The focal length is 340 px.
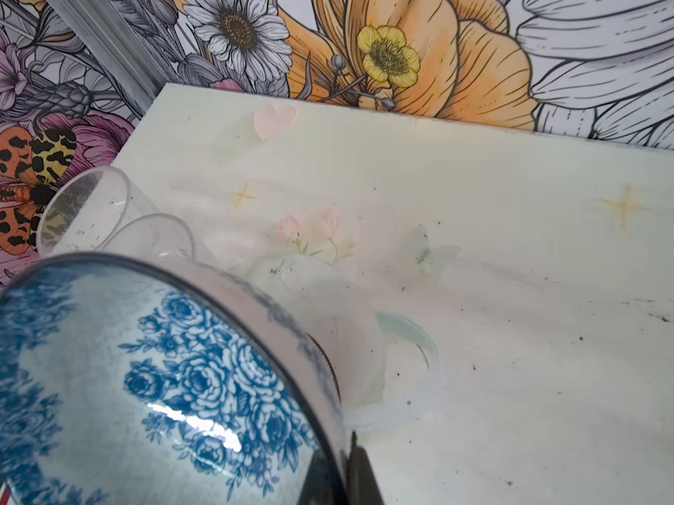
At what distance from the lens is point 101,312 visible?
0.111 m

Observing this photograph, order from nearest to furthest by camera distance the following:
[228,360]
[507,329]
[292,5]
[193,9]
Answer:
1. [228,360]
2. [507,329]
3. [292,5]
4. [193,9]

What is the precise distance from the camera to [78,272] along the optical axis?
0.311 feet

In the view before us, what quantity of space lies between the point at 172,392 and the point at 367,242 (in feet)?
0.644

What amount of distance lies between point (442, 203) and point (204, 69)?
358 millimetres

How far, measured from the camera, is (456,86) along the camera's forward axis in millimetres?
321

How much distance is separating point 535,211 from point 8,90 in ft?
1.771

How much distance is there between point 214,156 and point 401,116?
0.207m

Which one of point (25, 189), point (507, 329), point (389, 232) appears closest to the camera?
point (507, 329)

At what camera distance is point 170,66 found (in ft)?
1.575

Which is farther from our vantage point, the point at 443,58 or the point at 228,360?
the point at 443,58

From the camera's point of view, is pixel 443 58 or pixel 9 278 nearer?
pixel 443 58

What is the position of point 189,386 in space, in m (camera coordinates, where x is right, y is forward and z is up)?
(-0.059, 0.136, -0.050)

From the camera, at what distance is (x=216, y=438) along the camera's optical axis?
5.42 inches

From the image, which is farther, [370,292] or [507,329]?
[370,292]

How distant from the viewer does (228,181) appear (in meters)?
0.369

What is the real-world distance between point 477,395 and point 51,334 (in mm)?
231

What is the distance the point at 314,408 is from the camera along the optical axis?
0.268ft

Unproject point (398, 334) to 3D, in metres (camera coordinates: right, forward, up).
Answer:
(0.046, 0.259, -0.059)

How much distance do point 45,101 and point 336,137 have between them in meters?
0.349

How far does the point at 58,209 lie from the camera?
28.5cm

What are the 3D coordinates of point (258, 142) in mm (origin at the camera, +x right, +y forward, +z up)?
(-86, 382, 111)

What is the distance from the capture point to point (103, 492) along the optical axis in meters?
0.121
